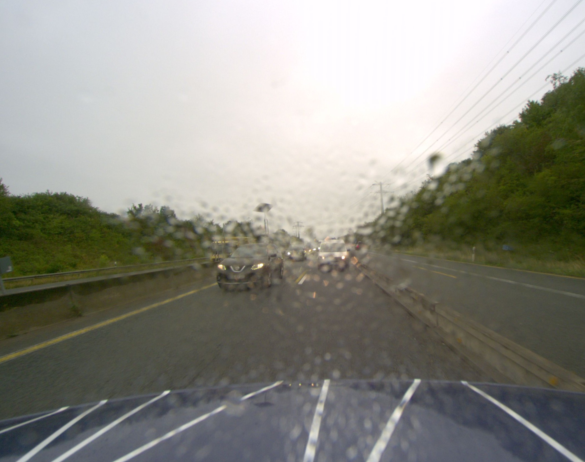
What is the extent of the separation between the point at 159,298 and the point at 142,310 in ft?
5.67

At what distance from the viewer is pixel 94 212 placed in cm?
4718

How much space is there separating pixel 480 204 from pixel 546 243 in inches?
300

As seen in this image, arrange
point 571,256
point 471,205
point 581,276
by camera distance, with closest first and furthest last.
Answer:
point 581,276 < point 571,256 < point 471,205

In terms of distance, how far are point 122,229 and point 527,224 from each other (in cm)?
5203

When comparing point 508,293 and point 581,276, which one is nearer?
point 508,293

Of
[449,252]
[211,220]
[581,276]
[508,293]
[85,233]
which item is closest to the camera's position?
[508,293]

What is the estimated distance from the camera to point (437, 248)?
1090 inches

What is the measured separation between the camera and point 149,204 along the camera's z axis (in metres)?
57.9

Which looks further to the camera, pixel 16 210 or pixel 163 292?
pixel 16 210

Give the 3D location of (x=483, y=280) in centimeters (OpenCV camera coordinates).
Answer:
(772, 198, 970)

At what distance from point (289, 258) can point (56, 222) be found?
3147cm

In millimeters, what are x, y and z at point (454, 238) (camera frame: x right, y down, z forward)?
(16193, 744, 24555)

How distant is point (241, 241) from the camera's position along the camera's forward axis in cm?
2927

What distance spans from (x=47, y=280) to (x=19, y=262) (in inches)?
221

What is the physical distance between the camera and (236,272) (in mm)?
9333

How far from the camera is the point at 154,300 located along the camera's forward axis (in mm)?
9349

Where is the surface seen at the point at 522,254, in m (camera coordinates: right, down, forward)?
(14.29, 1.47, 14.68)

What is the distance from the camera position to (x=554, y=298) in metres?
6.20

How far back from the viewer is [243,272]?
9.25 m

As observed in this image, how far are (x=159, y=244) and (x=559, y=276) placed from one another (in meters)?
52.3

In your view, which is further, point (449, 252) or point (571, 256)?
point (449, 252)

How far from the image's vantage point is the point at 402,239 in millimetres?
45185
